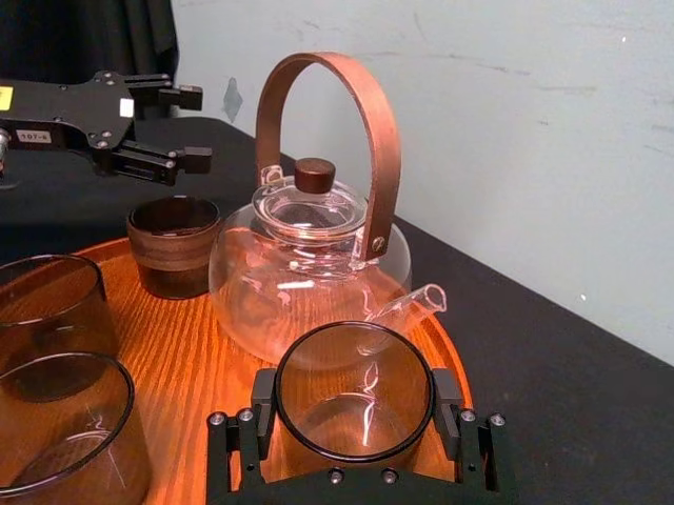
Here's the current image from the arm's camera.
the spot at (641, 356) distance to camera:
32.6 cm.
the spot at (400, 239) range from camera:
29.2 cm.
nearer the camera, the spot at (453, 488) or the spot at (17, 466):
The spot at (453, 488).
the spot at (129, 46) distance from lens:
83.9 cm.
